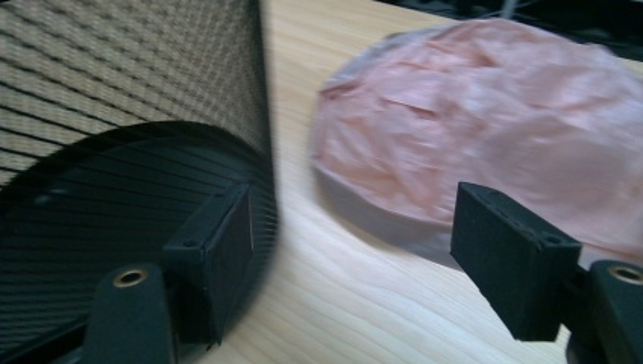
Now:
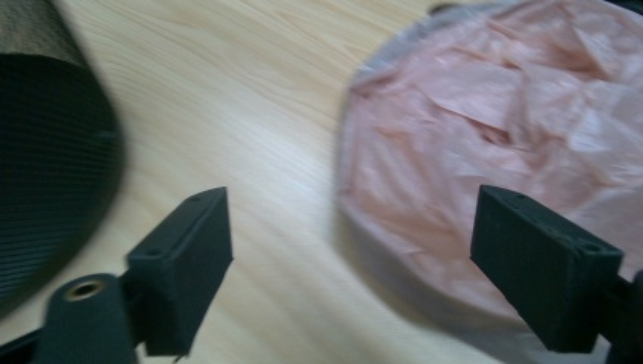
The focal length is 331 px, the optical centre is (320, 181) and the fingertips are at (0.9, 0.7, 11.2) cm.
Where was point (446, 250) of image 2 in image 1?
[389, 190]
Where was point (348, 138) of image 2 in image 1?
[318, 124]
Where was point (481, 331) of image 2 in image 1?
[416, 239]
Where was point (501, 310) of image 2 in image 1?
[427, 218]
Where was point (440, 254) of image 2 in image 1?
[385, 192]
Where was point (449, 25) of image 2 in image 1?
[397, 46]
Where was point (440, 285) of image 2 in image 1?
[385, 207]
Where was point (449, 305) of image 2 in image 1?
[392, 222]
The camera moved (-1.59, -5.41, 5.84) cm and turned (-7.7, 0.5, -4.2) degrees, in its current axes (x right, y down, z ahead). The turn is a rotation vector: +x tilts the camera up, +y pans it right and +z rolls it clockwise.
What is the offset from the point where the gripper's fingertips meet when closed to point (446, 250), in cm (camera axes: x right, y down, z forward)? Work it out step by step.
In image 1: (389, 190)
Lens distortion: small
Without the rotation = (389, 190) rotated by (7.7, -0.5, 4.2) degrees = (387, 150)
Shift in y = 150 - 250 = -100 px
Pixels from centre = 150 - 181 = -31 px
Depth = (focal length * move down - pixels from centre * move ahead) / shift = (331 * (-5.41) - (-31) * 5.84) / (-100) = (-1790.71 - (-181.04)) / (-100) = -1609.67 / (-100) = 16.1 cm
Right of the camera = (x - centre x) * depth / focal length = (446 - 320) * 16.1 / 331 = 6.1 cm
Down from the camera = (y - centre y) * depth / focal length = (250 - 181) * 16.1 / 331 = 3.4 cm
Offset = (right, down, depth) - fingertips = (6.1, 3.4, 16.1) - (0.9, 0.7, 11.2) = (5.2, 2.7, 4.9) cm
Between the fingers? no
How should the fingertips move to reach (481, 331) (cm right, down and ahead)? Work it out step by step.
In image 1: (416, 239)
Lens distortion: small
Without the rotation = (416, 239) rotated by (7.7, -0.5, 4.2) degrees = (409, 201)
Shift in y = 201 - 331 = -130 px
Pixels from centre = 201 - 181 = 20 px
Depth = (focal length * move down - pixels from centre * move ahead) / shift = (331 * (-5.41) - 20 * 5.84) / (-130) = (-1790.71 - 116.8) / (-130) = -1907.51 / (-130) = 14.7 cm
Right of the camera = (x - centre x) * depth / focal length = (481 - 320) * 14.7 / 331 = 7.2 cm
Down from the camera = (y - centre y) * depth / focal length = (331 - 181) * 14.7 / 331 = 6.7 cm
Offset = (right, down, depth) - fingertips = (7.2, 6.7, 14.7) - (0.9, 0.7, 11.2) = (6.3, 6.0, 3.5) cm
Between the fingers? no
